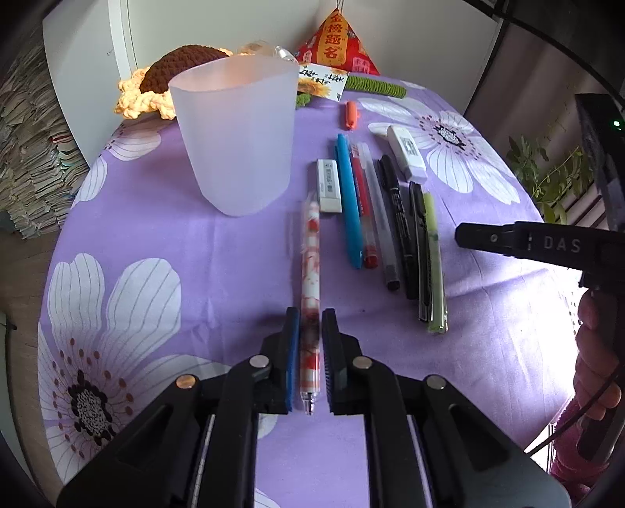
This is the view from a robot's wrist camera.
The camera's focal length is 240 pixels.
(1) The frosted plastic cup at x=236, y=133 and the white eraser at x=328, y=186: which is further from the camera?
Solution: the white eraser
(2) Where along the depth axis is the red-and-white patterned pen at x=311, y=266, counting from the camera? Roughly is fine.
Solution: 144 mm
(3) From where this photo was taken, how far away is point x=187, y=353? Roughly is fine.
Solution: 114 mm
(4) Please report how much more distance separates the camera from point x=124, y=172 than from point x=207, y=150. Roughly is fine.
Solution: 66 mm
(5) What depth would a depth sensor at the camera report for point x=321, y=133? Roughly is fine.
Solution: 228 mm
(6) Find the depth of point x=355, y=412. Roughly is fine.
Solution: 66 mm
